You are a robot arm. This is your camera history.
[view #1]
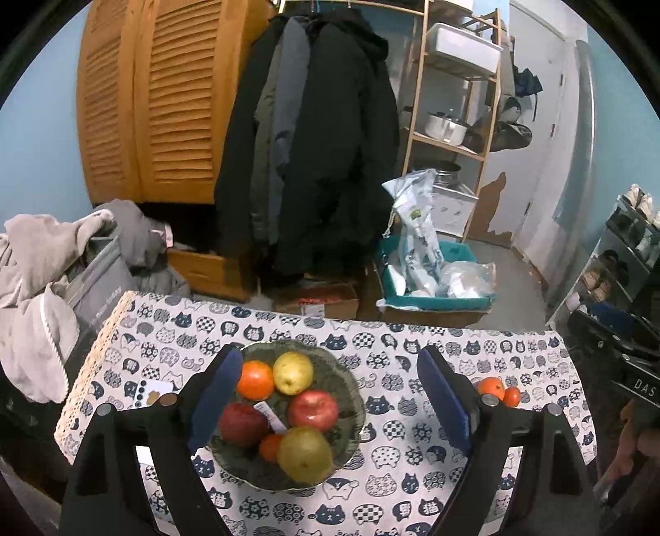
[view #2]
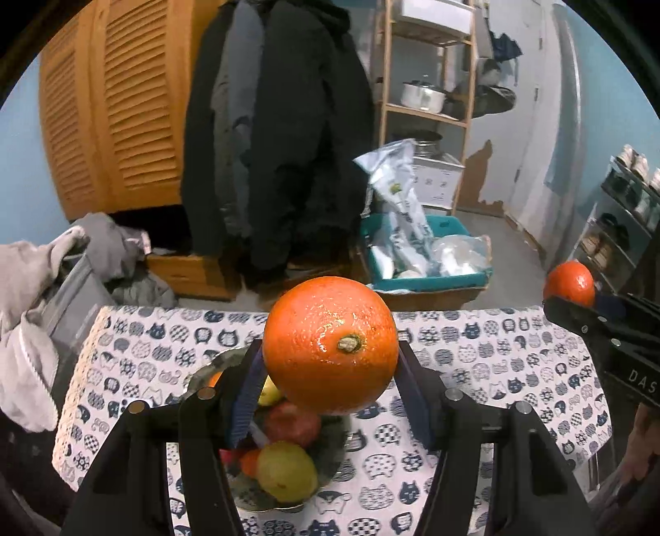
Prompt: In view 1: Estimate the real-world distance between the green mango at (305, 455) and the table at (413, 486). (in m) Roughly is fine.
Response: 0.18 meters

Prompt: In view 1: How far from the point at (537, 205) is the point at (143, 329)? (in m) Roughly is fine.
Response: 2.29 meters

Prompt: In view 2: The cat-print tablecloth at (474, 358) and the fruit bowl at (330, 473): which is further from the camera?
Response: The cat-print tablecloth

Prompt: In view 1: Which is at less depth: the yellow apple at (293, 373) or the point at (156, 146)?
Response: The yellow apple at (293, 373)

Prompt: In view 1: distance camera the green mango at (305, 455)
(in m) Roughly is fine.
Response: 0.24 meters

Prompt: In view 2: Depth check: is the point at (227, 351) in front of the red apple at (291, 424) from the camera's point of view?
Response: Nope

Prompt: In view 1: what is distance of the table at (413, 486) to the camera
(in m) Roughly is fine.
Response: 0.25 meters

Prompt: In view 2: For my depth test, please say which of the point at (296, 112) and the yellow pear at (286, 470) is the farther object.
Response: The point at (296, 112)

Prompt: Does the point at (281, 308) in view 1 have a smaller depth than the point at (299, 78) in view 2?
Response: Nope

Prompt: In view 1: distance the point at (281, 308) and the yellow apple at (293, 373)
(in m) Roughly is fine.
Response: 0.50 meters

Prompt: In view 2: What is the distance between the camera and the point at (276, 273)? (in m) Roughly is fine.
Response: 0.88 meters

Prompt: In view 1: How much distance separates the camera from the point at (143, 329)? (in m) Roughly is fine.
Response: 0.40 meters

